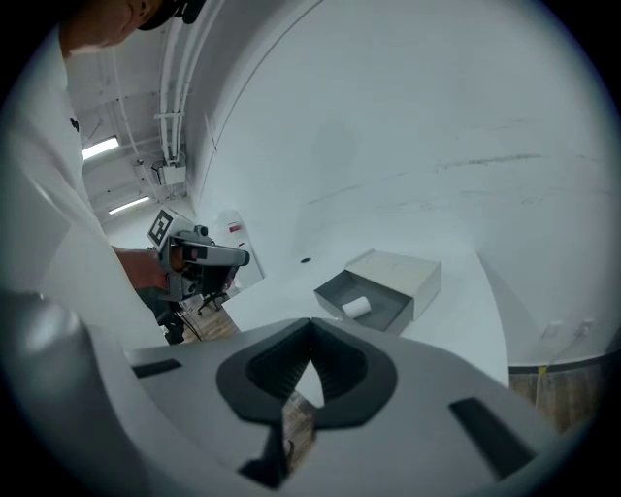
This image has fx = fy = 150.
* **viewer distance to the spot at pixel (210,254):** 18.7 cm.
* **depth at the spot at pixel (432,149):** 34.8 cm.
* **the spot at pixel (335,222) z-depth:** 71.4 cm.
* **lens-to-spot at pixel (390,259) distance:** 38.2 cm.
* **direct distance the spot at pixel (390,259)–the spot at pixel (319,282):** 26.0 cm.
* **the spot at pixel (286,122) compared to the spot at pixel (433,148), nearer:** The spot at pixel (433,148).
